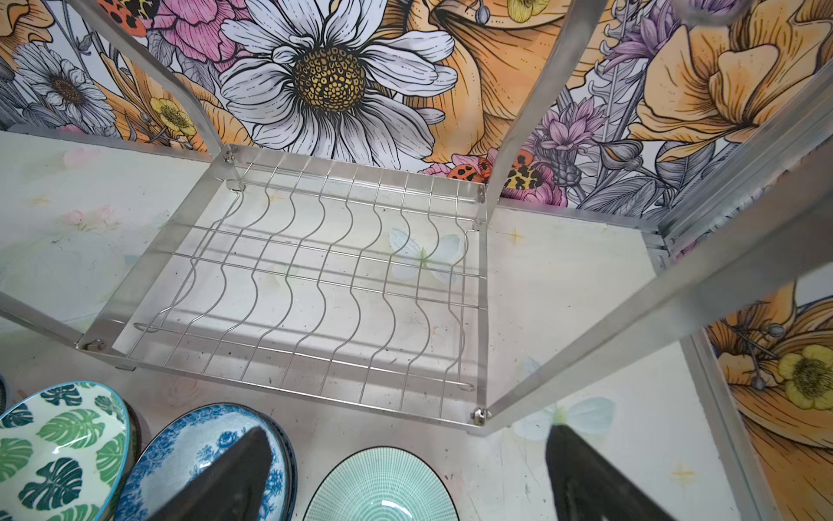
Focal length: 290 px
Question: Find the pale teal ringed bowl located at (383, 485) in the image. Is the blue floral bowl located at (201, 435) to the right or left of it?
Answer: left

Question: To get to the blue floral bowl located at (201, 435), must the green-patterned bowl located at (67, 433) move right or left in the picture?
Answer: right

